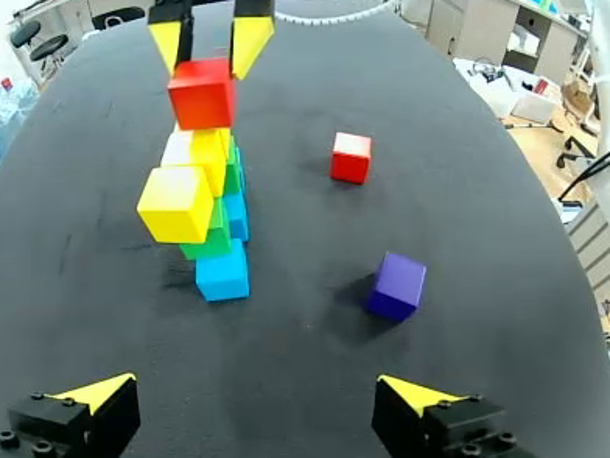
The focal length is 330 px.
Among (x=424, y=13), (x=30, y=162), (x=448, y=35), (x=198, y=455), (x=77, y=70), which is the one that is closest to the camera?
(x=198, y=455)

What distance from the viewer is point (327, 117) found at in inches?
13.25

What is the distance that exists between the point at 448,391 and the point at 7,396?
0.339 meters

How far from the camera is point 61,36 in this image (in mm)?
1562

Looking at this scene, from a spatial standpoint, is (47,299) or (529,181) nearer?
(47,299)

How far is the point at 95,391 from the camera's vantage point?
71 millimetres

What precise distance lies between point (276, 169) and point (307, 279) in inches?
4.35

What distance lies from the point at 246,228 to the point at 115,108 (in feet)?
0.914

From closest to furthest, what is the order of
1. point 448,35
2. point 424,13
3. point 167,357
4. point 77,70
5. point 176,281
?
point 167,357 → point 176,281 → point 77,70 → point 448,35 → point 424,13

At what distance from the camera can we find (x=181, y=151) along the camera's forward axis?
0.173m

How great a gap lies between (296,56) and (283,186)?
0.249 metres

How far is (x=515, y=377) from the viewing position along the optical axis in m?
0.191

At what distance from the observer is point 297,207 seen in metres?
0.265

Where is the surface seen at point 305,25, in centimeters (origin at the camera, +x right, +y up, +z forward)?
(1.5, 35.3, 49.2)

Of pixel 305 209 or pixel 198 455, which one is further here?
pixel 305 209

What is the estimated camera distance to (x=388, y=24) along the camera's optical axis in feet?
1.717

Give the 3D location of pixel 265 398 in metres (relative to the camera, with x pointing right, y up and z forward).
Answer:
(-0.022, -0.104, 0.182)

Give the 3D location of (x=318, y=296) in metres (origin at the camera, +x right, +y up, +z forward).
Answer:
(0.010, -0.046, 0.223)

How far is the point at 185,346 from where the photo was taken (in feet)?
0.647

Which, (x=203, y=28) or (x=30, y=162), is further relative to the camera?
(x=203, y=28)

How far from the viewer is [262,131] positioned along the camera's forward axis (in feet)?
1.050

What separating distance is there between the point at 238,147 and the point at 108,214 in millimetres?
139

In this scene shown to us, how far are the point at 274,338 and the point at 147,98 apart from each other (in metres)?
0.339
